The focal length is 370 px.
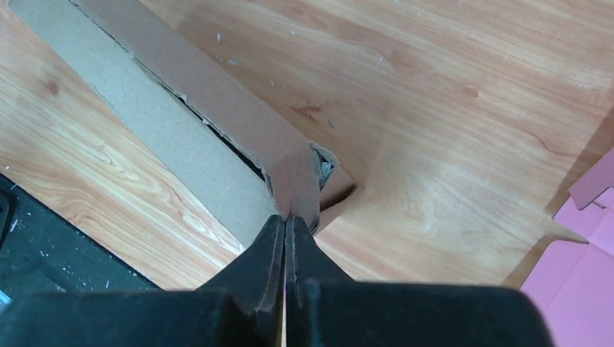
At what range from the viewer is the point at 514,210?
250 mm

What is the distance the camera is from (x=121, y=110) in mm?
169

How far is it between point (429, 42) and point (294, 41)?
9.5 centimetres

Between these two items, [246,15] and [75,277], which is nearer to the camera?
[246,15]

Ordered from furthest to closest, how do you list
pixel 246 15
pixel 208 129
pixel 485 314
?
pixel 246 15 → pixel 208 129 → pixel 485 314

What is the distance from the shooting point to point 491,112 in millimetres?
249

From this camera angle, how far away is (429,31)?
256 millimetres

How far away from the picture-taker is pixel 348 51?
0.27 m

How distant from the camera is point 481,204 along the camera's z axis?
0.836ft

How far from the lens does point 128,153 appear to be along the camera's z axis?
0.33 meters

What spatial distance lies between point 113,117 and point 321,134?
0.651 ft

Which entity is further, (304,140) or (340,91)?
(340,91)

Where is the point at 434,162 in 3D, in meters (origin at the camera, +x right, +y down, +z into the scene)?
(0.087, -0.007, 0.261)

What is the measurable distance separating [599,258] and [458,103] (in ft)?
0.42

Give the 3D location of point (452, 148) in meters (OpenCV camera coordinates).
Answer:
(0.097, -0.017, 0.257)

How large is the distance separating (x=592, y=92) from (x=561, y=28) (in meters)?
0.04

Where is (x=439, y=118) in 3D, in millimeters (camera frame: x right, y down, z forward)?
(89, -37, 258)

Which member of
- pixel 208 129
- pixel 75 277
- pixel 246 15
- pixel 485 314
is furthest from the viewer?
pixel 75 277

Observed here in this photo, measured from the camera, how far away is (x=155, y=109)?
16.2cm

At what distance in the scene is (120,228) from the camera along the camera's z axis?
1.121 ft

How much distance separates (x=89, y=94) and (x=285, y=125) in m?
0.27

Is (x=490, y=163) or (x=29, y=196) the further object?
(x=29, y=196)

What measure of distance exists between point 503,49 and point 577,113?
59mm
